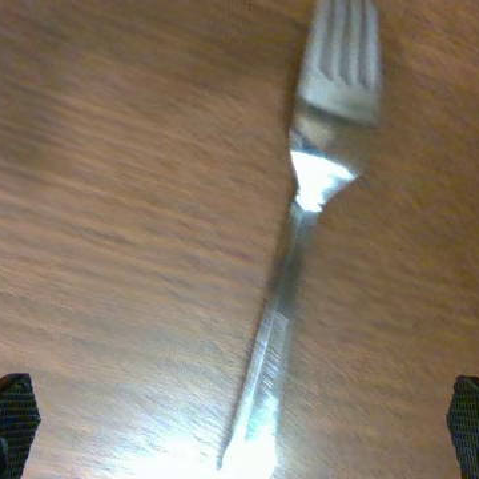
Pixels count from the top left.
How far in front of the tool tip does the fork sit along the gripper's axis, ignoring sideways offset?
About 0.082 metres along the axis.
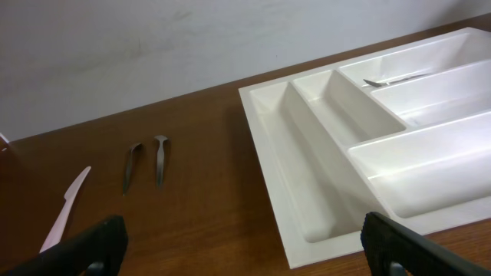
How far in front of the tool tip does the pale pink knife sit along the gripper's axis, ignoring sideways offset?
About 0.166 metres along the axis.
